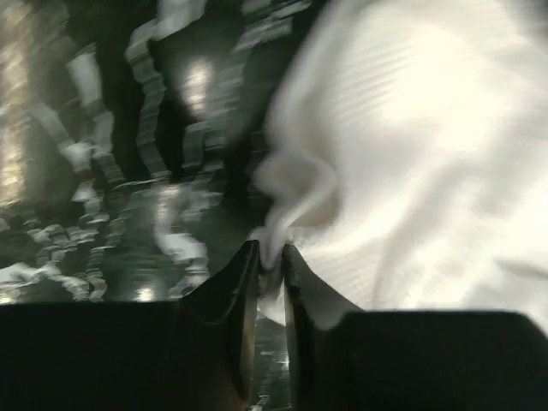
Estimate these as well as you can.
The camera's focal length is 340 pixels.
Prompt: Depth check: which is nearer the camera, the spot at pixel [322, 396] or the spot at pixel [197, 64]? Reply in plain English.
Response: The spot at pixel [322, 396] is the nearer one.

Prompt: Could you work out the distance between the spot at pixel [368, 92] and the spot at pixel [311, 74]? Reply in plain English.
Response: My estimate is 2.8 cm.

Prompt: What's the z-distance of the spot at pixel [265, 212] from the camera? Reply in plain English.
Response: Looks like 20.1 cm.

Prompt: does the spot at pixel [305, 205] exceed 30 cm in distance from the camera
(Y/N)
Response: N.

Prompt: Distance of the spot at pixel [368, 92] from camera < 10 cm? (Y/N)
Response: N.

